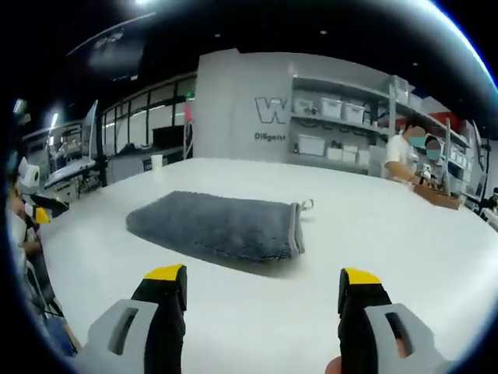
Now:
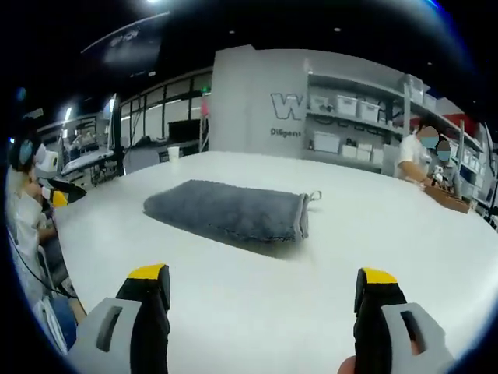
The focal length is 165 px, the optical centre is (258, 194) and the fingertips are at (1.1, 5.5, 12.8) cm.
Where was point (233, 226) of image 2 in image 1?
[222, 244]
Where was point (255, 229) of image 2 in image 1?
[247, 247]
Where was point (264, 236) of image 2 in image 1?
[258, 255]
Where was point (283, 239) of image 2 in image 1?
[279, 258]
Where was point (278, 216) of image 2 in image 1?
[270, 230]
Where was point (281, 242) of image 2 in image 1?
[276, 261]
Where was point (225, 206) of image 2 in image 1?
[212, 219]
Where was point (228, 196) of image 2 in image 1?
[215, 208]
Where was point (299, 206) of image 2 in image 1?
[292, 218]
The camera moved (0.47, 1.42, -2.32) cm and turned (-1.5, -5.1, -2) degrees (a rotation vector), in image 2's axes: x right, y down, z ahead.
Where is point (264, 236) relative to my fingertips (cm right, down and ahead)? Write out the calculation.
Match in image 1: (258, 255)
Lens distortion: too large to triangulate
Depth ≈ 23.8 cm
Right of the camera ≈ 1.0 cm
Down from the camera ≈ 6.2 cm
Offset = (right, down, depth) - fingertips = (1.0, 6.2, 23.8) - (1.1, 5.5, 12.8) = (-0.1, 0.7, 11.0) cm
Between the fingers? no
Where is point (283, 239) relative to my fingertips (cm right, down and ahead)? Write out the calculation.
Match in image 1: (279, 258)
Lens distortion: small
Without the rotation = (279, 258) rotated by (1.5, 5.1, 2) degrees = (292, 255)
Parallax in y = 255 - 239 = 16 px
Pixels from centre = 255 - 194 = 61 px
Depth = (focal length × move down - pixels from centre × move ahead) / parallax = (165 × 1.42 - 61 × (-2.32)) / 16 = (234.3 - (-141.52)) / 16 = 375.82 / 16 = 23.5 cm
Right of the camera ≈ 3.7 cm
Down from the camera ≈ 6.7 cm
Offset = (right, down, depth) - fingertips = (3.7, 6.7, 23.5) - (1.1, 5.5, 12.8) = (2.6, 1.2, 10.7) cm
Between the fingers? no
